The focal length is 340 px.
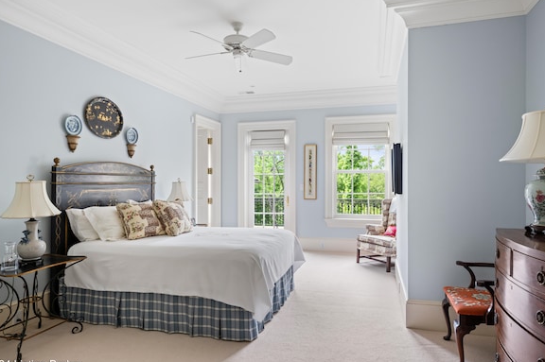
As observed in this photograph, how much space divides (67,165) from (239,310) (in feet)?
7.31

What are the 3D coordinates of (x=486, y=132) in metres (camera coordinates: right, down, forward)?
(1.74, -0.39, 2.76)

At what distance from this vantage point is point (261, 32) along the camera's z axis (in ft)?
10.0

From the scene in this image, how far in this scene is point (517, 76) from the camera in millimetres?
2708

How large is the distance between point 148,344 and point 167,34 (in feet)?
9.91

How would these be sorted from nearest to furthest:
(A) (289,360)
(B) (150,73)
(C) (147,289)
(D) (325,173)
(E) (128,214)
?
1. (A) (289,360)
2. (C) (147,289)
3. (E) (128,214)
4. (B) (150,73)
5. (D) (325,173)

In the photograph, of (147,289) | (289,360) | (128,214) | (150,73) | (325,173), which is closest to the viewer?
(289,360)

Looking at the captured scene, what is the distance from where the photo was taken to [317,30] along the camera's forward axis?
3578mm

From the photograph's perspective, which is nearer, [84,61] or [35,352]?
[35,352]

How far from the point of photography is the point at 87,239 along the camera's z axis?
10.9 ft

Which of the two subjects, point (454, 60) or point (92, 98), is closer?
point (454, 60)

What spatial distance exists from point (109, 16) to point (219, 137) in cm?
347

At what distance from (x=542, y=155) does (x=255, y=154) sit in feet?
17.6

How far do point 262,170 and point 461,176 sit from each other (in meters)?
4.28

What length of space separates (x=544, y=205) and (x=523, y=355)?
0.75 metres

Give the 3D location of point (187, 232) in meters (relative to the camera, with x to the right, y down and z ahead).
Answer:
(-0.94, 0.58, 3.85)

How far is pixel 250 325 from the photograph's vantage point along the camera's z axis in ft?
9.06

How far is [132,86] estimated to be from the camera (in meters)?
4.39

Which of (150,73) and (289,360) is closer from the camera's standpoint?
(289,360)

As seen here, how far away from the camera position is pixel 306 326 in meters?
3.03

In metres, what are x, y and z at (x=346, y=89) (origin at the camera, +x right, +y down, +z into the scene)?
(1.26, -1.56, 5.81)

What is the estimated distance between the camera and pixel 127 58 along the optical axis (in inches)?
163

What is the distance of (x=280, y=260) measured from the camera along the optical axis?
3.39 metres
